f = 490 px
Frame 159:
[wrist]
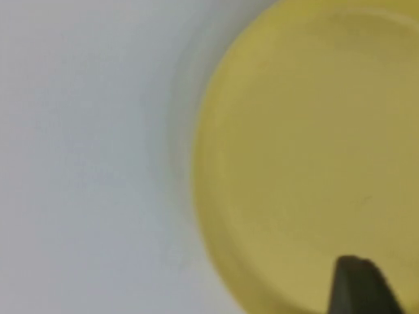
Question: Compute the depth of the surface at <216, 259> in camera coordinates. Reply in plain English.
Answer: It's 25.7 cm away.

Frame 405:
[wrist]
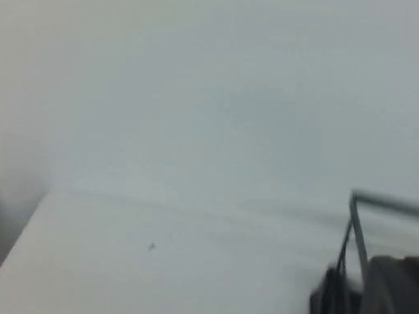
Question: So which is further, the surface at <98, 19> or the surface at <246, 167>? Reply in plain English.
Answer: That's the surface at <246, 167>.

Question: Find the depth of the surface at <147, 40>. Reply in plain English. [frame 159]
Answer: Depth: 26.6 cm.

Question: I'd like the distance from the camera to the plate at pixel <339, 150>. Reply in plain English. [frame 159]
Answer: It's roughly 26.3 cm from the lens.

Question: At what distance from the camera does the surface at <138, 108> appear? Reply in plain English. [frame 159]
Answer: 26.3 cm, roughly.

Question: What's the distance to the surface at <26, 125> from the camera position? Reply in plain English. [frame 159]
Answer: The depth is 25.1 cm.

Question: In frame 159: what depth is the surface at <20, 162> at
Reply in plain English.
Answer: The depth is 24.9 cm.

